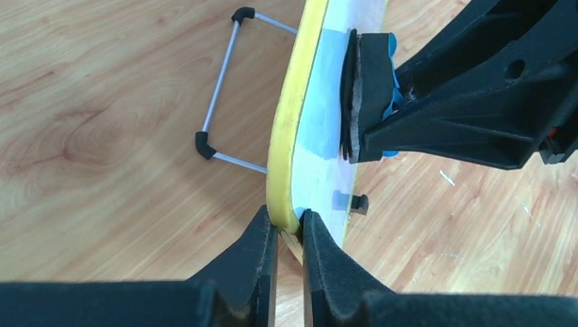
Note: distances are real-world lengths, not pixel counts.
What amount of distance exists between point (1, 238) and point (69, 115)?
9.8cm

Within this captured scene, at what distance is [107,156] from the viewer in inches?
12.25

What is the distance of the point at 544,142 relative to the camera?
0.652 ft

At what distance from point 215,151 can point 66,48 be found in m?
0.141

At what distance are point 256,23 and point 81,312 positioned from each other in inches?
15.84

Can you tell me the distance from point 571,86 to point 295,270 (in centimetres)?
26.0

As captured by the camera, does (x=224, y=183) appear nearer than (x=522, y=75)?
No

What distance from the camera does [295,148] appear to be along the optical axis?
0.355 feet

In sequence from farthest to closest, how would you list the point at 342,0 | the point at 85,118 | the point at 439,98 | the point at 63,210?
the point at 85,118 → the point at 63,210 → the point at 439,98 → the point at 342,0

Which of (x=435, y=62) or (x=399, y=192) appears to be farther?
(x=399, y=192)

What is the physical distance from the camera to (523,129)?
0.623 ft

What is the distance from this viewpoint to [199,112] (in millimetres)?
355

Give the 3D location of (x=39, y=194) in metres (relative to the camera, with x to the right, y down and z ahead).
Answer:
(-0.175, 0.022, 0.285)

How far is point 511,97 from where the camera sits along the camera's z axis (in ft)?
0.592

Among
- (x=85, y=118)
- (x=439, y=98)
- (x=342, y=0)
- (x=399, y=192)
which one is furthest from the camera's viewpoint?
(x=399, y=192)

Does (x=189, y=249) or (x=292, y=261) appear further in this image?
(x=292, y=261)

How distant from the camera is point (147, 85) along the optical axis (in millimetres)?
339

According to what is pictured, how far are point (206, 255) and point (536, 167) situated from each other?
0.485 meters

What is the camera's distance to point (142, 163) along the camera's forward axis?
32.2cm

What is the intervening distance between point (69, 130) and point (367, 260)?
287mm

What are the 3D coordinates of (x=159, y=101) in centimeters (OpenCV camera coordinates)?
(-10.9, -5.2, 34.1)

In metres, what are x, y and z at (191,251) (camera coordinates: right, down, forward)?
(-0.078, 0.070, 0.323)

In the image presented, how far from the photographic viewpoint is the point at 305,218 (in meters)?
0.128
